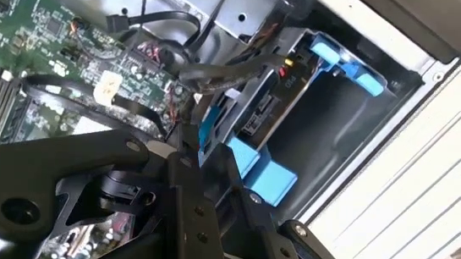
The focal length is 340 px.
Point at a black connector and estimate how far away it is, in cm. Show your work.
Pixel: (116, 23)
Endpoints: (107, 23), (129, 23)
Size in pixels = 129 − 107 = 22 px
Actual size ≈ 1.9 cm
Depth = focal length × actual size / size in pixels = 340 × 1.9 / 22 = 29.4 cm
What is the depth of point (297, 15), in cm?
19.9
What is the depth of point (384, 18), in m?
0.163
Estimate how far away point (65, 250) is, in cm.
40.2
